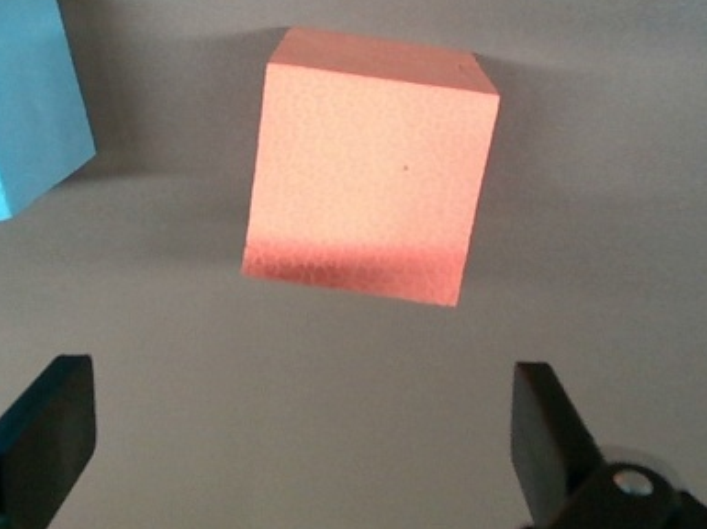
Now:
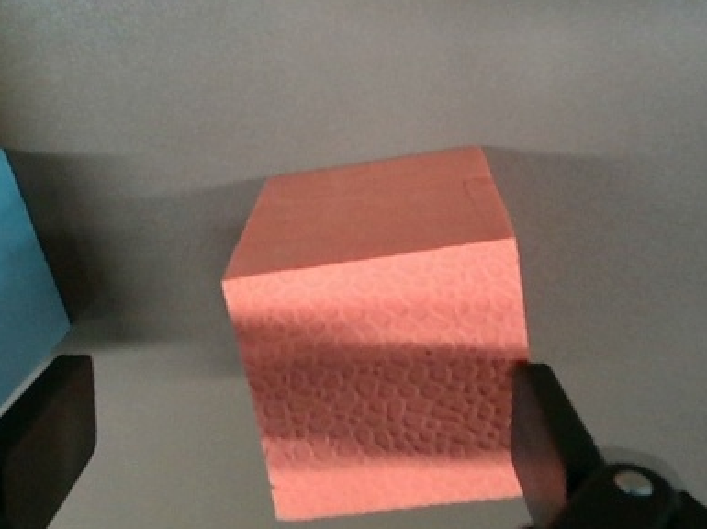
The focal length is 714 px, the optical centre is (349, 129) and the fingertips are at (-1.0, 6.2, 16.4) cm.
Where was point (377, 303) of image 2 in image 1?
[379, 117]
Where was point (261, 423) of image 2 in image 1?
[258, 189]
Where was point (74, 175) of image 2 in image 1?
[110, 14]
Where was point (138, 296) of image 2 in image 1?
[157, 129]
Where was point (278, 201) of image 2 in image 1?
[305, 38]
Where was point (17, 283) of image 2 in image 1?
[60, 99]
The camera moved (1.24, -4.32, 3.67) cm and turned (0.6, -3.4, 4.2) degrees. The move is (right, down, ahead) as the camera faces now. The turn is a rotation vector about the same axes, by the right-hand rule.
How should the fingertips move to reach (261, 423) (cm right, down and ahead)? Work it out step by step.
In image 1: (258, 189)
Lens distortion: small
Corrected for the turn = (258, 189) rotated by (-0.6, 3.4, -4.2) degrees = (306, 201)
Disparity in y = 201 − 423 = -222 px
Pixels from centre = 201 − 129 = 72 px
Depth = (focal length × move down − pixels from centre × move ahead) / disparity = (714 × (-4.32) − 72 × 3.67) / (-222) = (-3084.48 − 264.24) / (-222) = -3348.72 / (-222) = 15.1 cm
Right of the camera = (x − centre x) × depth / focal length = (261 − 349) × 15.1 / 714 = -1.9 cm
Down from the camera = (y − centre y) × depth / focal length = (423 − 129) × 15.1 / 714 = 6.2 cm
Offset = (right, down, depth) − fingertips = (-1.9, 6.2, 15.1) − (-1.0, 6.2, 16.4) = (-0.9, 0.0, -1.3) cm
Is that point where the fingertips would close? yes
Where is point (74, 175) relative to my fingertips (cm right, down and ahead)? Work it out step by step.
In image 1: (110, 14)
Lens distortion: small
Corrected for the turn = (110, 14) rotated by (-0.6, 3.4, -4.2) degrees = (149, 40)
Disparity in y = 40 − 175 = -135 px
Pixels from centre = 40 − 129 = -89 px
Depth = (focal length × move down − pixels from centre × move ahead) / disparity = (714 × (-4.32) − (-89) × 3.67) / (-135) = (-3084.48 − (-326.63)) / (-135) = -2757.85 / (-135) = 20.4 cm
Right of the camera = (x − centre x) × depth / focal length = (74 − 349) × 20.4 / 714 = -7.9 cm
Down from the camera = (y − centre y) × depth / focal length = (175 − 129) × 20.4 / 714 = 1.3 cm
Offset = (right, down, depth) − fingertips = (-7.9, 1.3, 20.4) − (-1.0, 6.2, 16.4) = (-6.9, -4.9, 4.0) cm
Is that point where the fingertips would close? no
